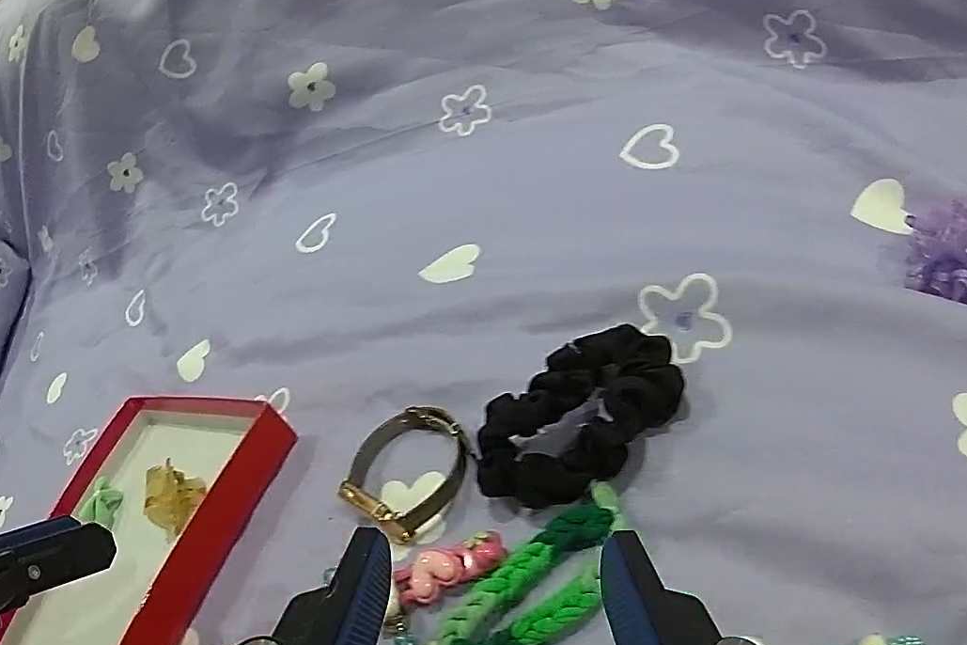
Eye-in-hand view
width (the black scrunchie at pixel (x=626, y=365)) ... 4.9cm
